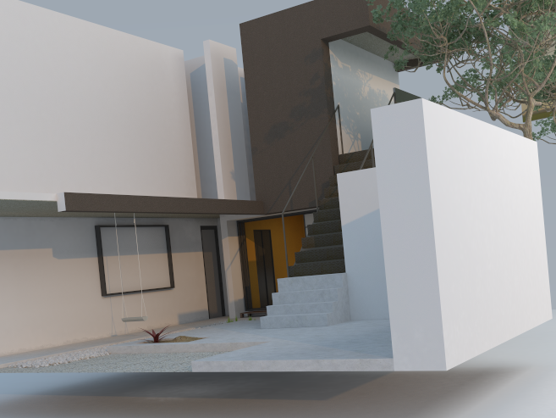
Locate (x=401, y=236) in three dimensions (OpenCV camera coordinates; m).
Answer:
(1.09, 0.24, 6.65)

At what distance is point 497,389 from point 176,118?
31.3 feet

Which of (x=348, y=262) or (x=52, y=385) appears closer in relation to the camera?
(x=348, y=262)

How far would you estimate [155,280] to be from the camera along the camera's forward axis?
1466 centimetres

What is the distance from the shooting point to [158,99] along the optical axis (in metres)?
15.5

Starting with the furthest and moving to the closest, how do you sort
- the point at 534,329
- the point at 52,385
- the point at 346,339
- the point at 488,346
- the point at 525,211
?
the point at 534,329 > the point at 52,385 > the point at 525,211 > the point at 346,339 > the point at 488,346

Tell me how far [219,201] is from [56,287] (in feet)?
10.6

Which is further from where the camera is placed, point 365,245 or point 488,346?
point 365,245

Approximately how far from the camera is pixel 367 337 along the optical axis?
8.61 m

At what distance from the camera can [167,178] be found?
608 inches

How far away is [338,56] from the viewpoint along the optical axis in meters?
14.7

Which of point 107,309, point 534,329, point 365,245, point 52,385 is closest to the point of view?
point 365,245

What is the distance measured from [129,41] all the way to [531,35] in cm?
767

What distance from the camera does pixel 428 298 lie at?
6.50 meters

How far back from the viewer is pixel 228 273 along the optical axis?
1556 cm

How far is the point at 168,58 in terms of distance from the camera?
1599 centimetres

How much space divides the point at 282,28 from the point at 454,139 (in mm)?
8032

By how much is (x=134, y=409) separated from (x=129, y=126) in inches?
263

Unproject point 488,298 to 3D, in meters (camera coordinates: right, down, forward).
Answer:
(2.16, 0.92, 7.64)

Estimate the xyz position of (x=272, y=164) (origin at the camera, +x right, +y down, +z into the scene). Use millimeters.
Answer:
(-117, -844, 14655)

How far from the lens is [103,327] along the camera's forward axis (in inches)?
525

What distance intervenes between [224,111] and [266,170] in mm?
2051

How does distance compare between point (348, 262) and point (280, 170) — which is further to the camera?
point (280, 170)
